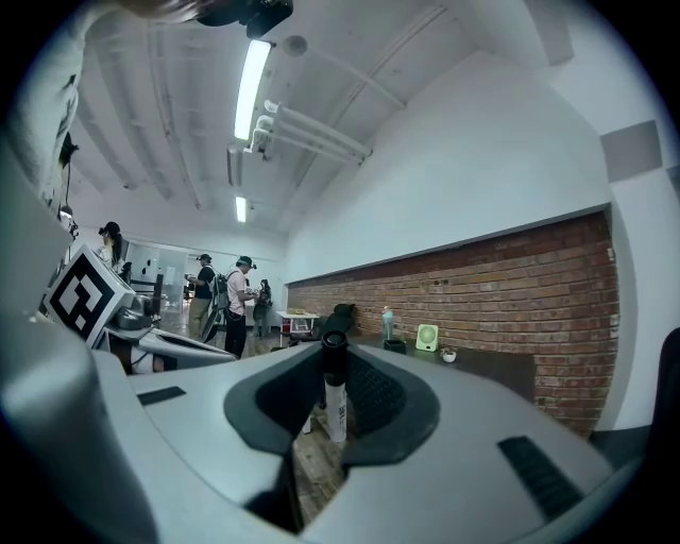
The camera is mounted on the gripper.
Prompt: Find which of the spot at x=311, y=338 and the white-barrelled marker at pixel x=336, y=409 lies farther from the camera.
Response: The spot at x=311, y=338

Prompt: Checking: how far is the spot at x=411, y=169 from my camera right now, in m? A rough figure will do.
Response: 1.21 m

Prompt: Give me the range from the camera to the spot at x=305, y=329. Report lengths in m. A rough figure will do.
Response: 2.57 m

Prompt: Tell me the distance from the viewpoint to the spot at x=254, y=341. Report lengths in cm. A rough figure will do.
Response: 323 cm

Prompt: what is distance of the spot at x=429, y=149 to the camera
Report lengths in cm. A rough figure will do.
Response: 104 cm

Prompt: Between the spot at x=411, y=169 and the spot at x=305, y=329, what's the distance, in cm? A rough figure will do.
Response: 264 cm

